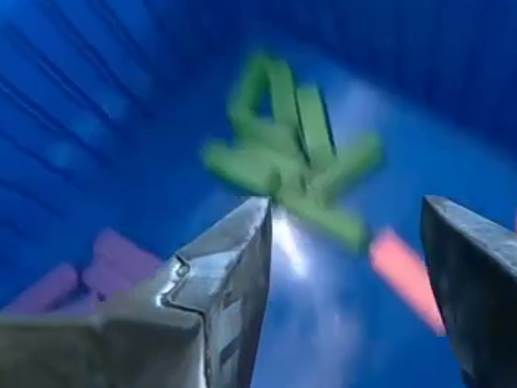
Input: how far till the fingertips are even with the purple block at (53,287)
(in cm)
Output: 24.8 cm.
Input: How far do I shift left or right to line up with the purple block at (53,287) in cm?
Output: 23.4 cm left.
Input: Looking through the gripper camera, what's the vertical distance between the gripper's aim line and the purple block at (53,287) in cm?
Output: 21.9 cm down.
